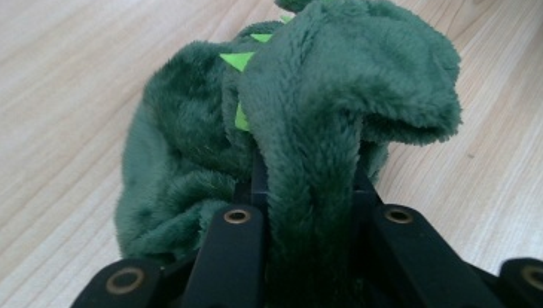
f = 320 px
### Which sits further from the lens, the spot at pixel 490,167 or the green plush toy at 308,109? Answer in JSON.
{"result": "spot at pixel 490,167"}

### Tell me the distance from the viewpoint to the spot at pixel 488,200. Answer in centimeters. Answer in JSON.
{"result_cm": 18.5}

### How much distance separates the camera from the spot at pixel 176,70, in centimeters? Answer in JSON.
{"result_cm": 11.2}

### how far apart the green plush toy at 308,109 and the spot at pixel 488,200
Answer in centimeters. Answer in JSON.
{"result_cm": 16.6}

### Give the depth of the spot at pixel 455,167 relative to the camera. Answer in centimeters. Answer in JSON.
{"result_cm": 19.0}

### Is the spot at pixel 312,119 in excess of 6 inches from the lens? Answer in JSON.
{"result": false}

